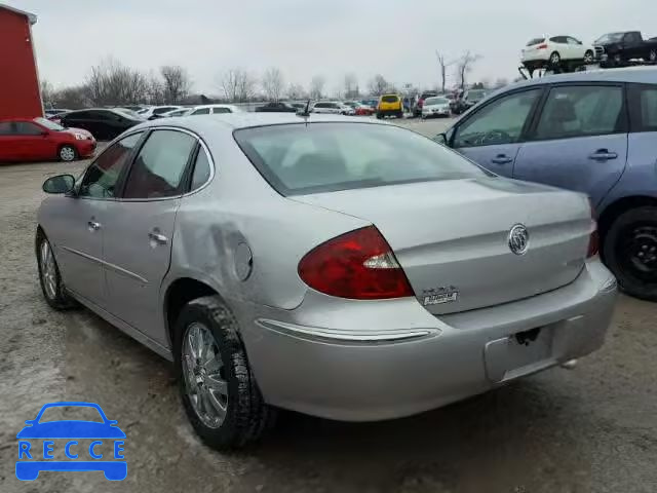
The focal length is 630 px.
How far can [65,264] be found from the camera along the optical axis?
4410 millimetres

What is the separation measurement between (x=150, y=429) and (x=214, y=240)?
1.06 m

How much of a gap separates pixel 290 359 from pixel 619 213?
3.36 m

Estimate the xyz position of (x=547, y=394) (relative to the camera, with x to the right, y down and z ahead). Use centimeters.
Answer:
(115, 78, 329)

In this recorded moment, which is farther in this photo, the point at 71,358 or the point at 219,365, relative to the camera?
the point at 71,358

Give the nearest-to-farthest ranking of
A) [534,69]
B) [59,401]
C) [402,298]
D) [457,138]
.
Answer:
[402,298]
[59,401]
[457,138]
[534,69]

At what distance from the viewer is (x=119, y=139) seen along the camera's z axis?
158 inches

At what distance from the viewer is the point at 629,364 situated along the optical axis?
11.9ft

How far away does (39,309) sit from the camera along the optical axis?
500cm

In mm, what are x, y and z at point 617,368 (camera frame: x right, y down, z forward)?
(1651, 695, 3572)

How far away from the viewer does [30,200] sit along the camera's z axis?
1159 centimetres

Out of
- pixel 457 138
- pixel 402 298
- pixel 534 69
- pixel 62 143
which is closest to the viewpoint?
pixel 402 298

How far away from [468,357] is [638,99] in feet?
10.7

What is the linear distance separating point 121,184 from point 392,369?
219 cm

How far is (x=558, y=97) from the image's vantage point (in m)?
5.11

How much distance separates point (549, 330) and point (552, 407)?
2.67 ft

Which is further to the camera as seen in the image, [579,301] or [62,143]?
[62,143]

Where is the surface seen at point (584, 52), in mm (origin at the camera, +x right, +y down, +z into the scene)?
(10561, -7979, 25781)

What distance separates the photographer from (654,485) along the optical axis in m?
2.48

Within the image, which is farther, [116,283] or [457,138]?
[457,138]

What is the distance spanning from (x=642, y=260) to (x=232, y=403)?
340 cm

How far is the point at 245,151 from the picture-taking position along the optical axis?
294 centimetres

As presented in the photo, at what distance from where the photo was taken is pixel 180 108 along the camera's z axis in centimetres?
3180
